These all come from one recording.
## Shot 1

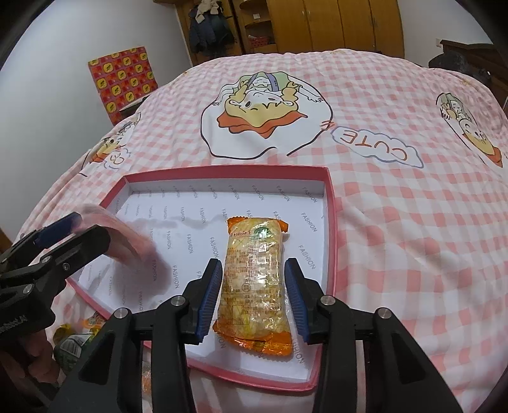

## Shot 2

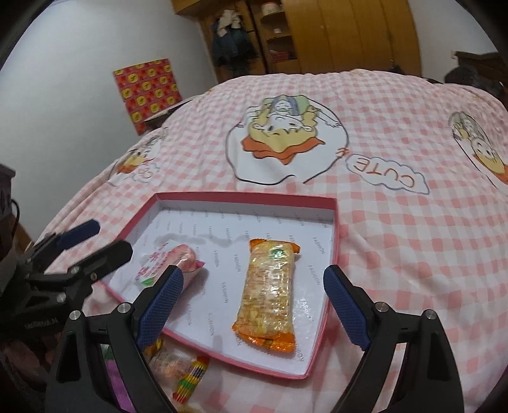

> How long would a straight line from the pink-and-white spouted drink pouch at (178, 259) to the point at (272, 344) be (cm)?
11.7
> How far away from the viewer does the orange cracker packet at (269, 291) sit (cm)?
14.8
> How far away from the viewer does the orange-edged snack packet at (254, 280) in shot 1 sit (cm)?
11.7
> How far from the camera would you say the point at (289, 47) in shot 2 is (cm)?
194.6
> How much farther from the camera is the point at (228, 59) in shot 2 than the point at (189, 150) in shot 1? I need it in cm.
186.5
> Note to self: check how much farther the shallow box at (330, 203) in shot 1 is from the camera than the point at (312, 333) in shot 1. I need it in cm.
8.6
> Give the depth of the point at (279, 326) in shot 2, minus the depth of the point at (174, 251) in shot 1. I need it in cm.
-4.5
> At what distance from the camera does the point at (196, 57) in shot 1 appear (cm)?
231.3
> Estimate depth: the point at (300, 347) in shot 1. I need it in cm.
10.0
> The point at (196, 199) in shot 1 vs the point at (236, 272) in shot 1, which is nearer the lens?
point at (236, 272) in shot 1
